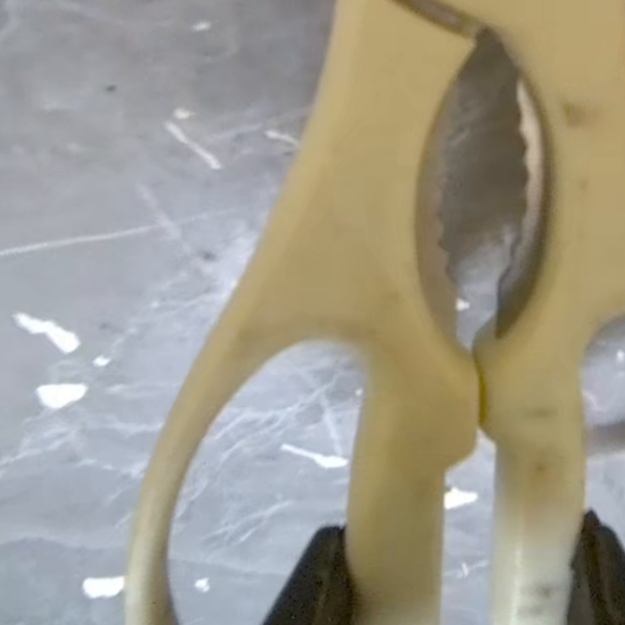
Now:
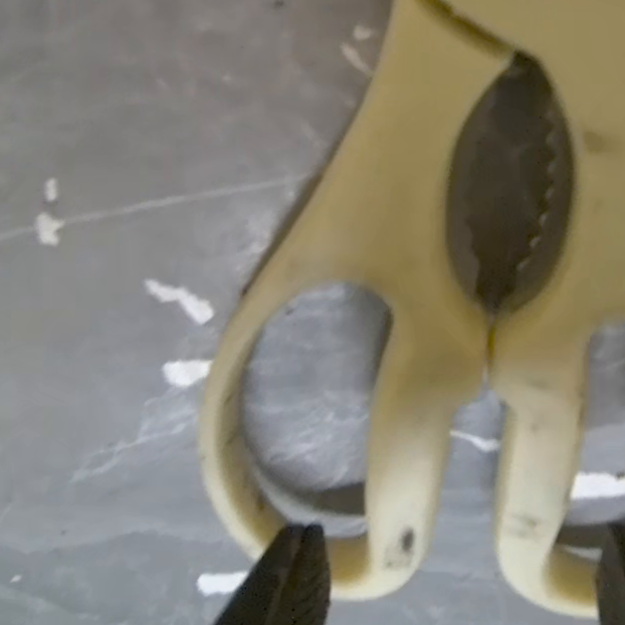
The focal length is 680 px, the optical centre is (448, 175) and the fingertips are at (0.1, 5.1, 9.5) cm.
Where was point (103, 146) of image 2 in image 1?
out of view
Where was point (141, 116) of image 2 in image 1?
[2, 176]
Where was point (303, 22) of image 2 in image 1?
[133, 104]
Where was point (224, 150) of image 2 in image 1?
[76, 205]
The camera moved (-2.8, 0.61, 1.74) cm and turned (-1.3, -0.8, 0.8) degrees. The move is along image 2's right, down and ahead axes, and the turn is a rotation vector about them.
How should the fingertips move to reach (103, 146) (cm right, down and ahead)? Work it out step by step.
Same point in image 1: out of view, so can't triangulate
Estimated depth: about 9.5 cm
Right of the camera = (x - centre x) * depth / focal length = (103 - 448) * 9.5 / 680 = -4.8 cm
Down from the camera = (y - centre y) * depth / focal length = (146 - 175) * 9.5 / 680 = -0.4 cm
Offset = (right, down, depth) - fingertips = (-4.8, -0.4, 9.5) - (0.1, 5.1, 9.5) = (-4.9, -5.5, 0.0) cm
Would closing now pinch that exact spot? no
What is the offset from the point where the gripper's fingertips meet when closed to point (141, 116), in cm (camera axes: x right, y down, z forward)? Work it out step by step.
Same point in image 1: (2, 176)
Lens distortion: small
Without the rotation = (2, 176) rotated by (1.3, 0.8, -0.8) degrees = (15, 167)
Disparity in x = 15 - 141 = -126 px
Pixels from centre = 15 - 448 = -433 px
Depth = (focal length * move right - pixels from centre * move ahead) / disparity = (680 * (-2.8) - (-433) * 1.74) / (-126) = (-1904 - (-753.42)) / (-126) = -1150.58 / (-126) = 9.1 cm
Right of the camera = (x - centre x) * depth / focal length = (141 - 448) * 9.1 / 680 = -4.1 cm
Down from the camera = (y - centre y) * depth / focal length = (116 - 175) * 9.1 / 680 = -0.8 cm
Offset = (right, down, depth) - fingertips = (-4.1, -0.8, 9.1) - (0.1, 5.1, 9.5) = (-4.2, -5.9, -0.4) cm
Would closing now pinch that exact spot? no
